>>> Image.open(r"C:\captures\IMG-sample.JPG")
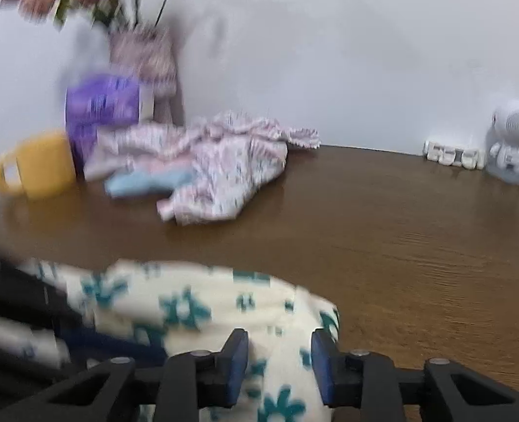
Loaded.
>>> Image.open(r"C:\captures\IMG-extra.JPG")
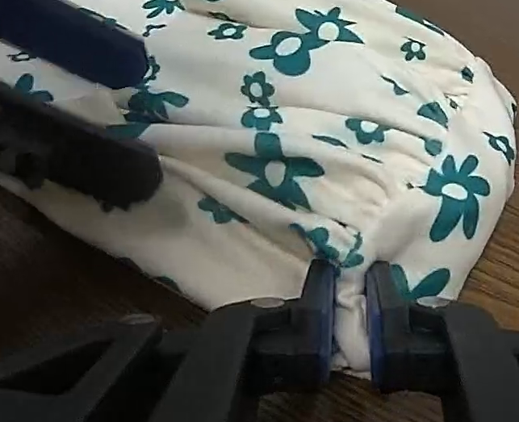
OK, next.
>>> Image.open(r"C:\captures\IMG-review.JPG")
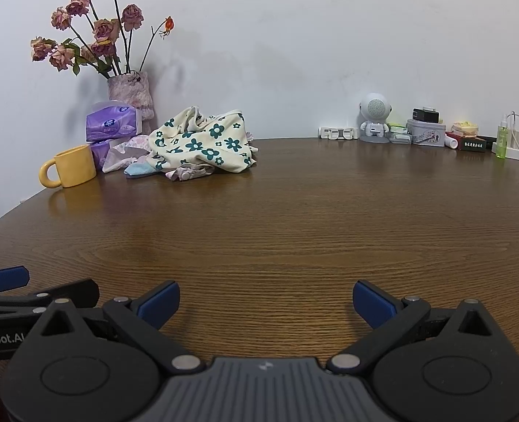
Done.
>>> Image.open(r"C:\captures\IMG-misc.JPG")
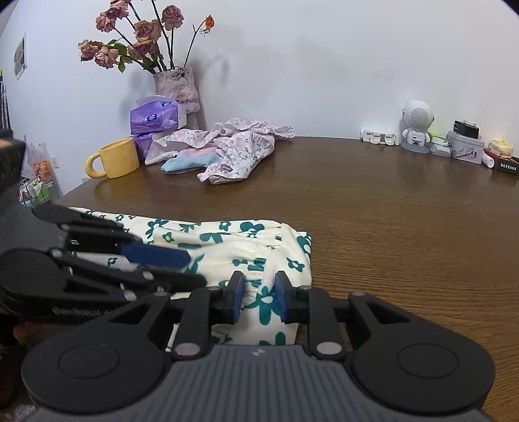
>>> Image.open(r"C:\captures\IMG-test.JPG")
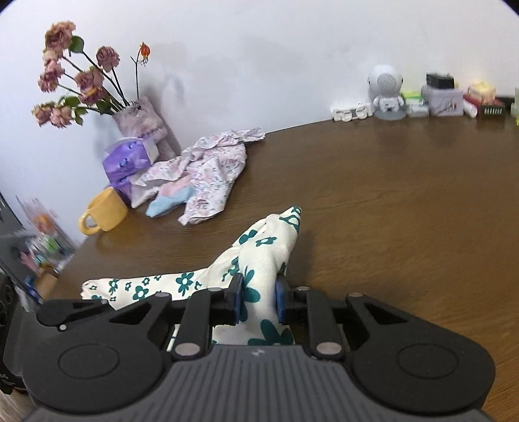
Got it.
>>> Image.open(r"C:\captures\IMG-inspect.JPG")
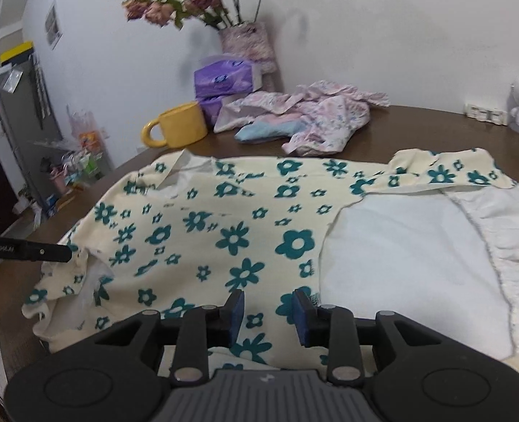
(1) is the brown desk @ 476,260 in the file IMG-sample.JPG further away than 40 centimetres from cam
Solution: no
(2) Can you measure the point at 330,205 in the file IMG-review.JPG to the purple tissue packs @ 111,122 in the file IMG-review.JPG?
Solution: approximately 54.9 centimetres
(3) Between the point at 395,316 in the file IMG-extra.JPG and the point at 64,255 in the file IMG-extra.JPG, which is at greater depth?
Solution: the point at 64,255 in the file IMG-extra.JPG
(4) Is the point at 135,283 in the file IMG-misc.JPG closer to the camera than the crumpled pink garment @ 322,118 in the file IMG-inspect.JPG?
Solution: yes
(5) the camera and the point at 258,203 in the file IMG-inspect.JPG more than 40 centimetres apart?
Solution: no
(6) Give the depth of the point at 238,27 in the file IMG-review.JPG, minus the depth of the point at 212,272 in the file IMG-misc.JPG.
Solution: 46.7 centimetres
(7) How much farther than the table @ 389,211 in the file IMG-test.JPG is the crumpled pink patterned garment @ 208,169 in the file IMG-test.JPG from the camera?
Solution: approximately 15.1 centimetres
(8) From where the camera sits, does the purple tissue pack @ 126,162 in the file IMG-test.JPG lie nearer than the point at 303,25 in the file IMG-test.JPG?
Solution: no
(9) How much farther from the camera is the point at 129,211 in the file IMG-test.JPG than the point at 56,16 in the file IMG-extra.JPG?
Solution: 43.2 centimetres
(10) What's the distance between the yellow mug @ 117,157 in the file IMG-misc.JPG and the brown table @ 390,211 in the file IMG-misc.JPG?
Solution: approximately 56.7 centimetres
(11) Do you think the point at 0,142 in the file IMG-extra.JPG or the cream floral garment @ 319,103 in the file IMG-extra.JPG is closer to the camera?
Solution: the point at 0,142 in the file IMG-extra.JPG
